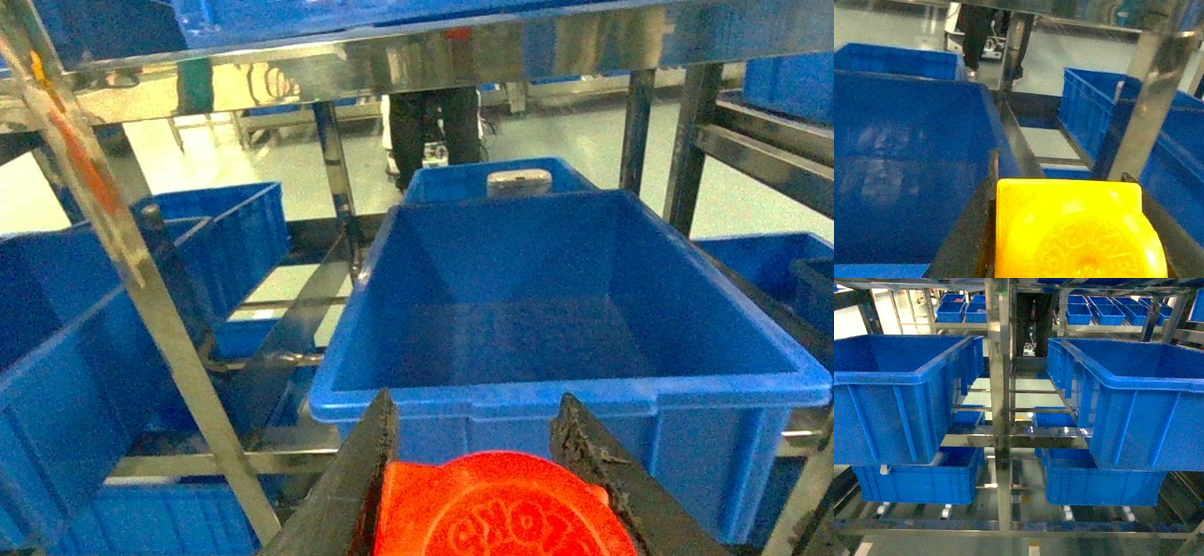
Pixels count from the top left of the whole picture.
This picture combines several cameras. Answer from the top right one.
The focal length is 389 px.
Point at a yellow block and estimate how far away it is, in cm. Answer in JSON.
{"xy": [1079, 260], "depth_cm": 6.5}
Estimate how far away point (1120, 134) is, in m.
0.416
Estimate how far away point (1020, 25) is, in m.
1.047
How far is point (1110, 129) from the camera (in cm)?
43.4
